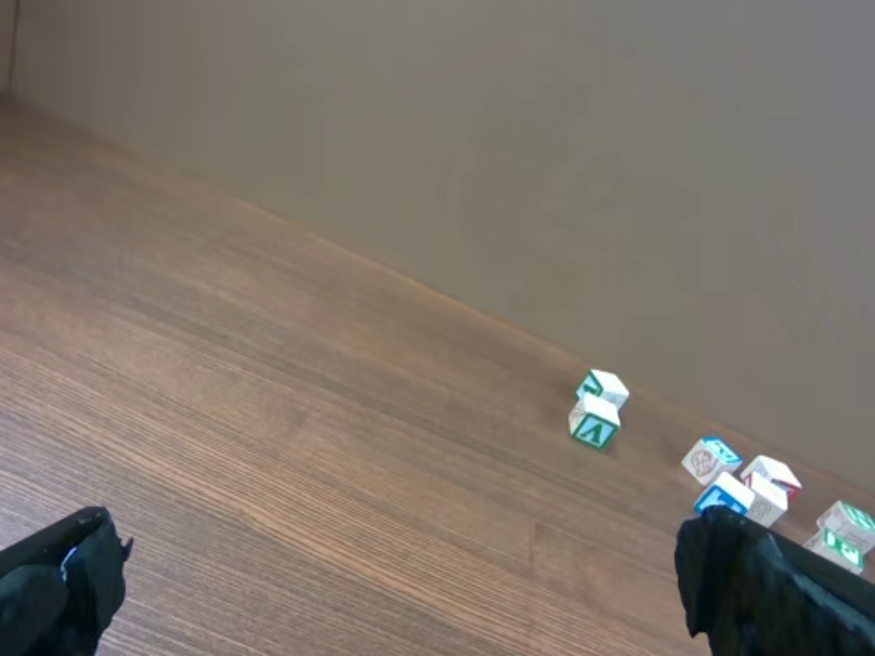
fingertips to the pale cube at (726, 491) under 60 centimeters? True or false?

true

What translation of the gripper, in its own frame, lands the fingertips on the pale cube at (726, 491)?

right: 24.7 centimeters / down: 24.2 centimeters / forward: 28.5 centimeters

